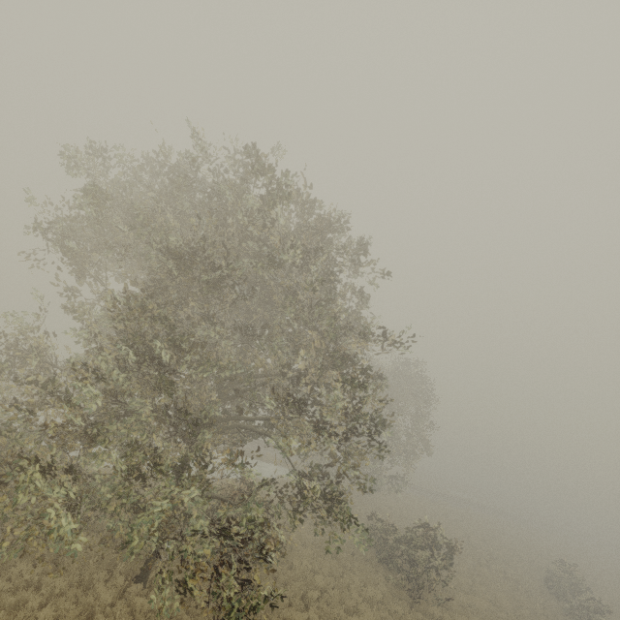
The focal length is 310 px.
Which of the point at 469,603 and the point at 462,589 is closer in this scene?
the point at 469,603

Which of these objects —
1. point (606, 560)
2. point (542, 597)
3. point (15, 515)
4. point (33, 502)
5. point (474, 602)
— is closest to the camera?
point (33, 502)

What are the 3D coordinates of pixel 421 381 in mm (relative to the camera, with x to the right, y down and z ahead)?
(9294, 5914, 25750)

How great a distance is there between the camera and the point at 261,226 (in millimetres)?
8547

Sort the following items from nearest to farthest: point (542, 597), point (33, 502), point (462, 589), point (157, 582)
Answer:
point (33, 502)
point (157, 582)
point (462, 589)
point (542, 597)

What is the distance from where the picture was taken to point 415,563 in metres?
17.1

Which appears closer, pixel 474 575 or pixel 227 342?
pixel 227 342

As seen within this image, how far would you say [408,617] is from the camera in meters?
13.6

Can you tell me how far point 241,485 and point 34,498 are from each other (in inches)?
318

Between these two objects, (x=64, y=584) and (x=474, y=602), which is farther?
(x=474, y=602)

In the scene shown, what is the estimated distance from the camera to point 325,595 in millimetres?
13617

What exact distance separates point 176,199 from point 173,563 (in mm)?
13976

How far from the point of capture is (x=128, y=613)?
9.45m

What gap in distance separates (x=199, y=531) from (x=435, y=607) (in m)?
15.0

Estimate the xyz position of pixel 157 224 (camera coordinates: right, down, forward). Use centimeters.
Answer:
(-476, -268, 968)

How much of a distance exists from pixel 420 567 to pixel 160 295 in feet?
59.4

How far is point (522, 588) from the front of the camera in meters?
22.3

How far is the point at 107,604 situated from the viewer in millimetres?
9297

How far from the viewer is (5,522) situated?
8.23 metres
